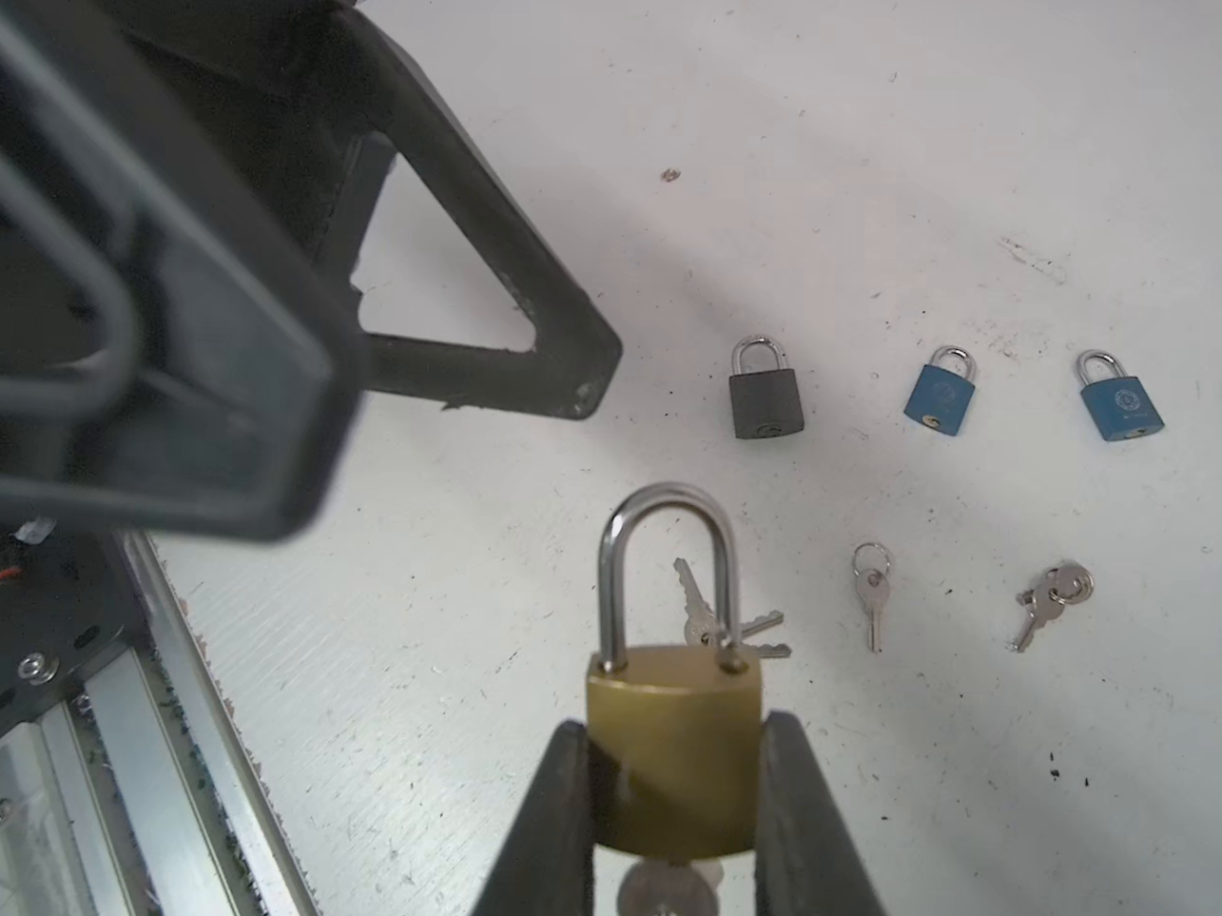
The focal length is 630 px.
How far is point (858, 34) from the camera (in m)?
0.44
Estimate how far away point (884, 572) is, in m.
0.26
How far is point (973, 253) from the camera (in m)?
0.34
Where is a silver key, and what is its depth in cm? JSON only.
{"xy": [873, 575], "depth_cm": 26.3}
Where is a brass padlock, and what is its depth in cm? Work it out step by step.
Pixel: (670, 698)
Opposite edges: (588, 672), (760, 672)
Size in the image = 760 − 588 = 172 px
Physical size ≈ 2.5 cm
Distance = focal length × physical size ÷ size in the image = 630 × 2.5 ÷ 172 = 9.2 cm
